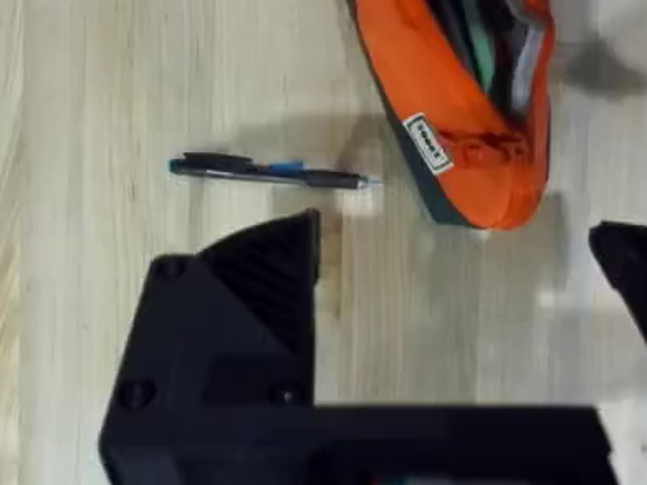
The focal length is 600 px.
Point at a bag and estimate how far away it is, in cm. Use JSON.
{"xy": [449, 60], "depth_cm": 31.4}
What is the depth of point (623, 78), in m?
0.38
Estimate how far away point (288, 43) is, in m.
0.40
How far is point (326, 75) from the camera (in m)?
0.40
